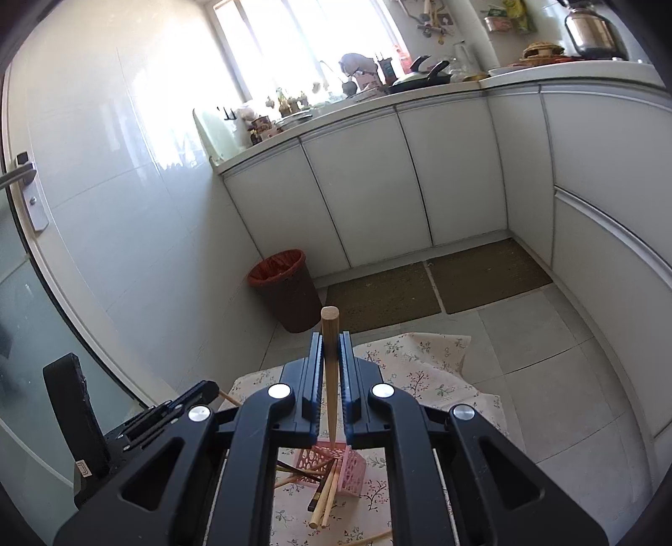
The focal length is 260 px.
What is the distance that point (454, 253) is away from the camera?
1.15 metres

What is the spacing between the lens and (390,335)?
0.91 m

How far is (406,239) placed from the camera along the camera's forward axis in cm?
112.4

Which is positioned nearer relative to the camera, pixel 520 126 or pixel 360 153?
pixel 520 126

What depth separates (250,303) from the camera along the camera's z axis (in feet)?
3.52

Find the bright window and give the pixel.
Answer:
(293, 45)

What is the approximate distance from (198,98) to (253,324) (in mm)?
1120

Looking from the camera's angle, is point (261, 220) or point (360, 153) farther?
point (261, 220)

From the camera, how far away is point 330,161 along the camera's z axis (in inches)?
37.81

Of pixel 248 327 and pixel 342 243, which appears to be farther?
pixel 342 243

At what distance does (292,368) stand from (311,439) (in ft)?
0.11

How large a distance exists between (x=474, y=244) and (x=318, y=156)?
81.8 centimetres

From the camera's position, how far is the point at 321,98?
4.251ft

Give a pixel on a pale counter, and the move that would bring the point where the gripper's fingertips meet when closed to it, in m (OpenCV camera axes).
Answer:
(426, 93), offset (0.359, -0.733, 0.621)

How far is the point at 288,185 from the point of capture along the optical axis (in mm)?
1032

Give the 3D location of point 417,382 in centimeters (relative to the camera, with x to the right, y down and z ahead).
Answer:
(15.9, 19.4, 43.0)

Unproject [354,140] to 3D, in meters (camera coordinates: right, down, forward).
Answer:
(0.088, -0.534, 0.904)

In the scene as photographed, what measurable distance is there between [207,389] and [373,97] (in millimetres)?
1437

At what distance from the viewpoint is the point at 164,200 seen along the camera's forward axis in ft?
2.29
